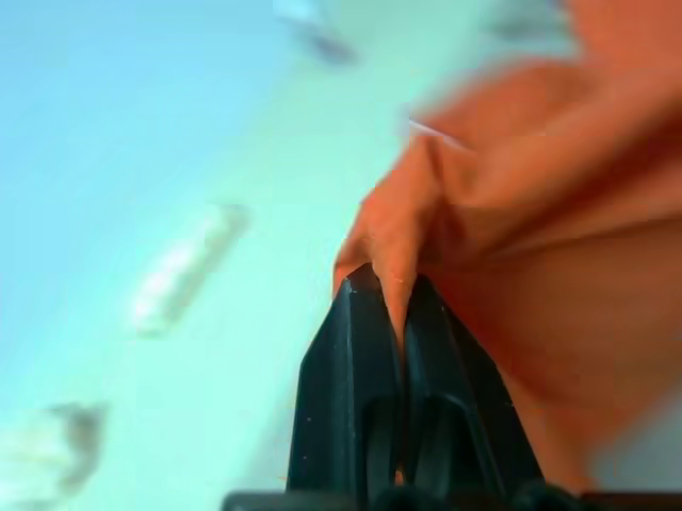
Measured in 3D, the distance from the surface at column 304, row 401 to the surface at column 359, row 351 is 1 cm.
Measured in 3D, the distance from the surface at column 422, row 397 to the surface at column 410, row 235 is 3 cm.
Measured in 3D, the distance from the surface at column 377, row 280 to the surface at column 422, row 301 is 1 cm.
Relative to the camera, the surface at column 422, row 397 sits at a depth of 6 cm.
